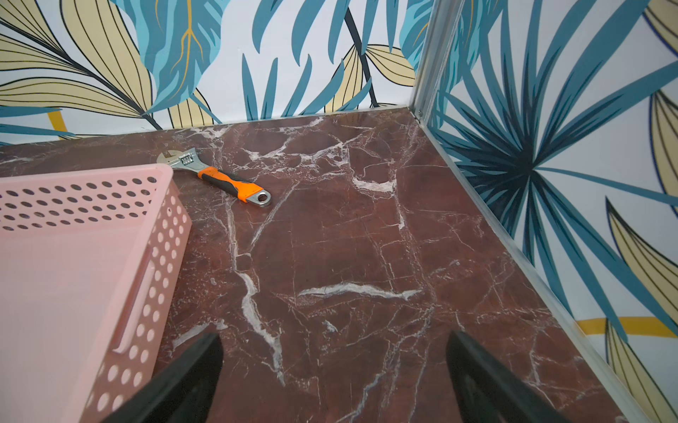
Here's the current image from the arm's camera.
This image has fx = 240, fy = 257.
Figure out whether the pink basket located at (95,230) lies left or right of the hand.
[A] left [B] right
[A]
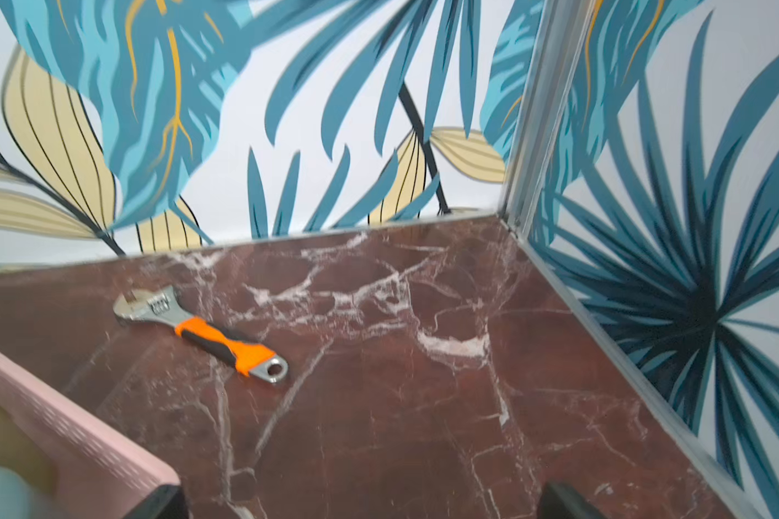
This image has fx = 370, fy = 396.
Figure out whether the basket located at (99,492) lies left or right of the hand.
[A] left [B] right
[A]
